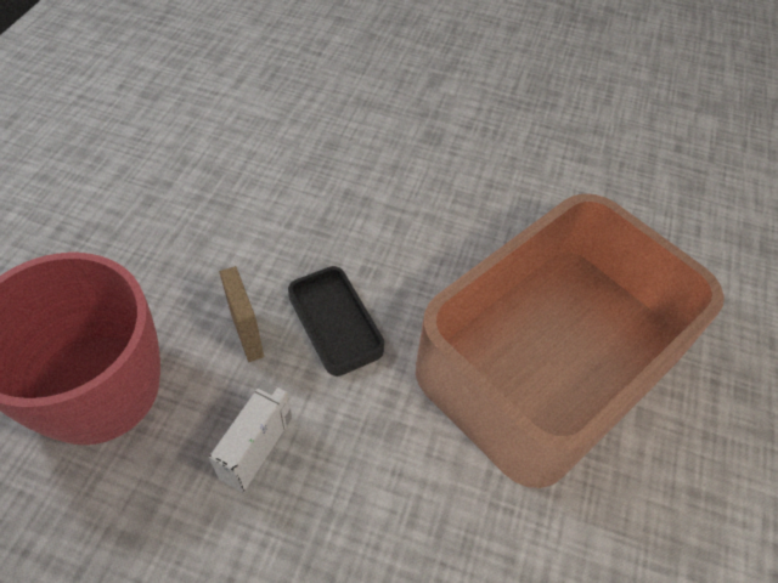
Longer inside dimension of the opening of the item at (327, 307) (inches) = 2.9
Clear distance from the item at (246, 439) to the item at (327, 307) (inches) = 1.6
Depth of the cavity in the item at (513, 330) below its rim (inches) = 2.3
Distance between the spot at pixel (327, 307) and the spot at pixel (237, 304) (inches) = 3.1
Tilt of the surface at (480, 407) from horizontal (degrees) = 90
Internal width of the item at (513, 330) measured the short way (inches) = 4.3
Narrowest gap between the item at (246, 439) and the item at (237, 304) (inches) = 1.4
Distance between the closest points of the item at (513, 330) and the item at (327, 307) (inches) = 0.9
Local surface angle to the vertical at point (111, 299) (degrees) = 7
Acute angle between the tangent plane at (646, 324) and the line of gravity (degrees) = 90
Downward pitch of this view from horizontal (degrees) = 55
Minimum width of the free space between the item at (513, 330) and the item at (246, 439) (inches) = 3.4
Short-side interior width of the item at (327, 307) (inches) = 1.5
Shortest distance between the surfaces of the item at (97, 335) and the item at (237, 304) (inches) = 1.8
